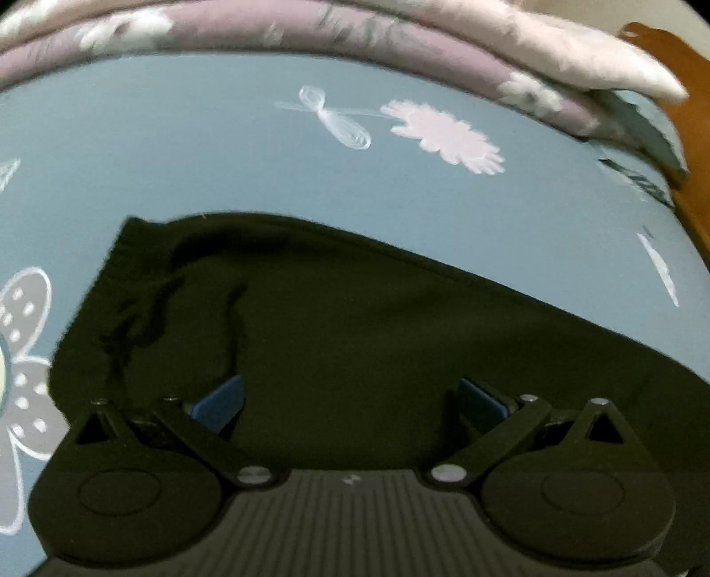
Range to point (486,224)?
Around 10.0 in
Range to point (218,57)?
Around 14.3 in
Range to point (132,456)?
Around 2.2 in
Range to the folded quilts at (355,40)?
Around 16.3 in
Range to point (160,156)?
Around 8.5 in
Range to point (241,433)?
Around 4.8 in
